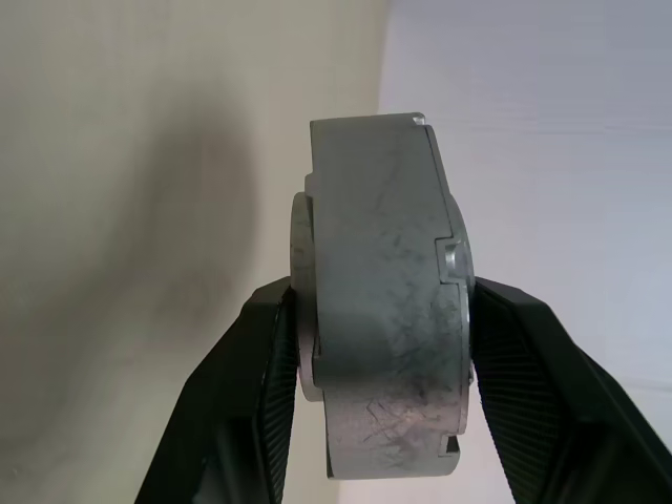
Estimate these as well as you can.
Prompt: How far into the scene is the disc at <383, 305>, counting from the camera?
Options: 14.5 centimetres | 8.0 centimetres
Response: 8.0 centimetres

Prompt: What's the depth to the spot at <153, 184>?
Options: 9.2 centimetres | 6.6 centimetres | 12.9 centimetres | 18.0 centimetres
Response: 12.9 centimetres

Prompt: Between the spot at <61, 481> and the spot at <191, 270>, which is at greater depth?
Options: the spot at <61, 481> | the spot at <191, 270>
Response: the spot at <191, 270>

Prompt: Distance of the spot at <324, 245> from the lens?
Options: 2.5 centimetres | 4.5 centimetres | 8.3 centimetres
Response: 8.3 centimetres

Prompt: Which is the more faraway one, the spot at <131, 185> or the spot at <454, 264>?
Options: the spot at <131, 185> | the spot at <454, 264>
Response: the spot at <131, 185>

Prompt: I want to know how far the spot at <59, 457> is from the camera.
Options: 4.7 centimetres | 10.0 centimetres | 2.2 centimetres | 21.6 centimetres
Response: 10.0 centimetres

